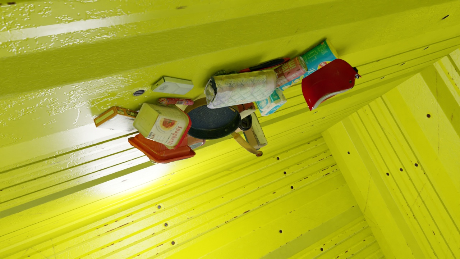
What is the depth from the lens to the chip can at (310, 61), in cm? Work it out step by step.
Opposite edges: (279, 87), (336, 52)
Actual size across the line of sight ≈ 22.0 cm
Apparent size = sqrt((336 - 279)^2 + (87 - 52)^2) = 67 px
Focal length ≈ 330 px
Depth = focal length * actual size / apparent size = 330 * 22.0 / 67 = 108.4 cm
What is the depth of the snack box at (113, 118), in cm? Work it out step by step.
Opposite edges: (94, 122), (135, 128)
Actual size across the line of sight ≈ 11.6 cm
Apparent size = sqrt((135 - 94)^2 + (128 - 122)^2) = 41 px
Depth = focal length * actual size / apparent size = 330 * 11.6 / 41 = 93.4 cm
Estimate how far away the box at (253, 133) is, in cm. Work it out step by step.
Opposite edges: (247, 116), (261, 148)
Actual size across the line of sight ≈ 15.1 cm
Apparent size = sqrt((261 - 247)^2 + (148 - 116)^2) = 35 px
Depth = focal length * actual size / apparent size = 330 * 15.1 / 35 = 142.4 cm
